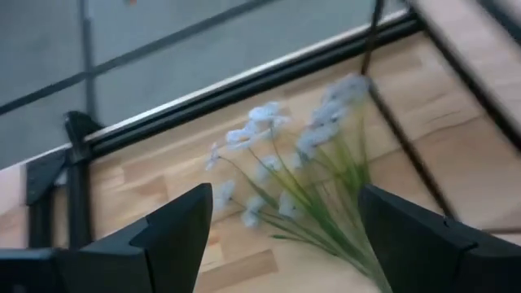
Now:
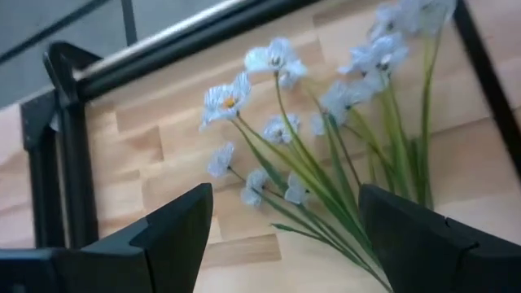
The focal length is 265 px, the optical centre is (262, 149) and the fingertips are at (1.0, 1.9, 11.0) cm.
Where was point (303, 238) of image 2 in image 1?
[297, 248]
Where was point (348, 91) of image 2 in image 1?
[314, 135]
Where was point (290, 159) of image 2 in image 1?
[282, 180]
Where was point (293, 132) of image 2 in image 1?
[282, 162]
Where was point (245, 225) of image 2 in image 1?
[245, 245]
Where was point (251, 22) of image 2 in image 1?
[240, 95]
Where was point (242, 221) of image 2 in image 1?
[242, 243]
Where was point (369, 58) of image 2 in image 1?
[324, 114]
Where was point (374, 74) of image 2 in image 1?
[329, 125]
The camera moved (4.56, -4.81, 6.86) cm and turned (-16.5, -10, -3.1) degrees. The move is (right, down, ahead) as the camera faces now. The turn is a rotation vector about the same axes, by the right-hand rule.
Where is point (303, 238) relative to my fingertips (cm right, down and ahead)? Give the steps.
Match in image 1: (297, 248)
Lens distortion: small
With the camera's turn undone = (297, 248) rotated by (16.5, 10, 3.1) degrees = (339, 172)
Parallax in y = 172 - 238 = -66 px
Pixels from centre = 172 - 149 = 23 px
Depth = (focal length * move down - pixels from centre * move ahead) / parallax = (265 * (-4.81) - 23 * 6.86) / (-66) = (-1274.65 - 157.78) / (-66) = -1432.43 / (-66) = 21.7 cm
Right of the camera = (x - centre x) * depth / focal length = (303 - 262) * 21.7 / 265 = 3.4 cm
Down from the camera = (y - centre y) * depth / focal length = (238 - 149) * 21.7 / 265 = 7.3 cm
Offset = (right, down, depth) - fingertips = (3.4, 7.3, 21.7) - (1.0, 1.9, 11.0) = (2.4, 5.4, 10.7) cm
If I closed now, would that point be between the fingertips? no
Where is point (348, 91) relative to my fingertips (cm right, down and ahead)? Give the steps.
Match in image 1: (314, 135)
Lens distortion: small
With the camera's turn undone = (314, 135) rotated by (16.5, 10, 3.1) degrees = (372, 56)
Parallax in y = 56 - 91 = -35 px
Pixels from centre = 56 - 149 = -93 px
Depth = (focal length * move down - pixels from centre * move ahead) / parallax = (265 * (-4.81) - (-93) * 6.86) / (-35) = (-1274.65 - (-637.98)) / (-35) = -636.67 / (-35) = 18.2 cm
Right of the camera = (x - centre x) * depth / focal length = (348 - 262) * 18.2 / 265 = 5.9 cm
Down from the camera = (y - centre y) * depth / focal length = (91 - 149) * 18.2 / 265 = -4.0 cm
Offset = (right, down, depth) - fingertips = (5.9, -4.0, 18.2) - (1.0, 1.9, 11.0) = (4.9, -5.9, 7.2) cm
If I closed now, would that point be between the fingertips? no
